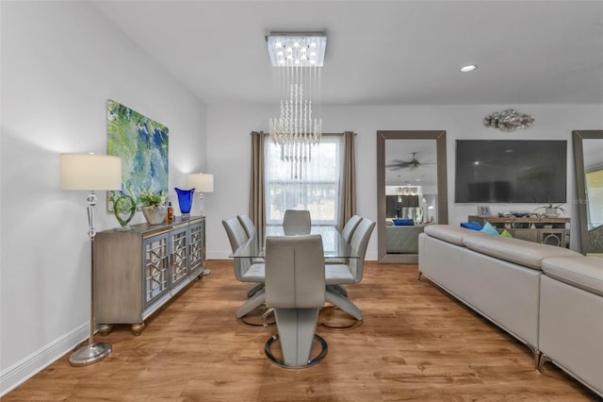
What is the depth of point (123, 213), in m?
2.309
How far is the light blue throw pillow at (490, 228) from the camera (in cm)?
322.5
